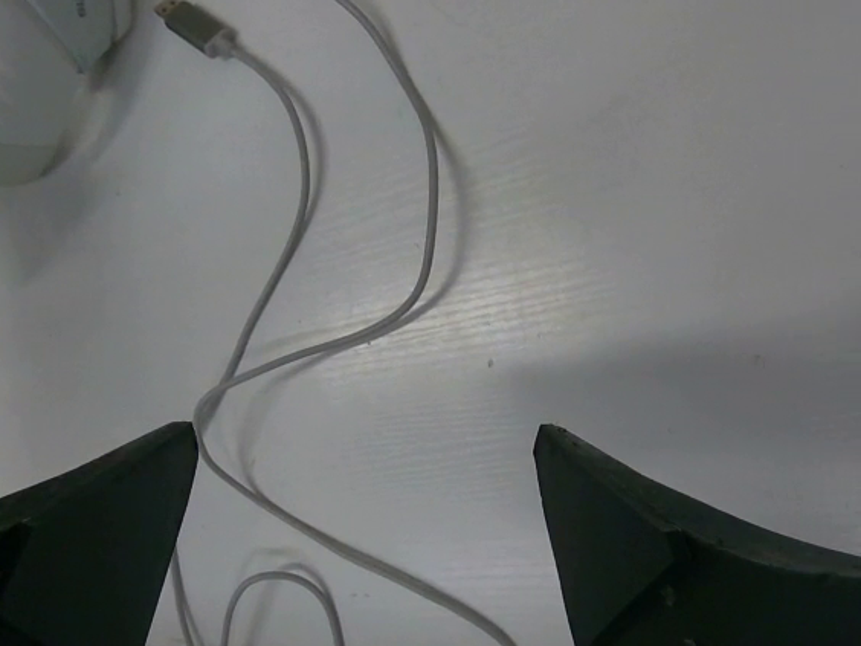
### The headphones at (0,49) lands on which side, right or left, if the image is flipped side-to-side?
right

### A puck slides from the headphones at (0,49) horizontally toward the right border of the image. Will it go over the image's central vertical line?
yes

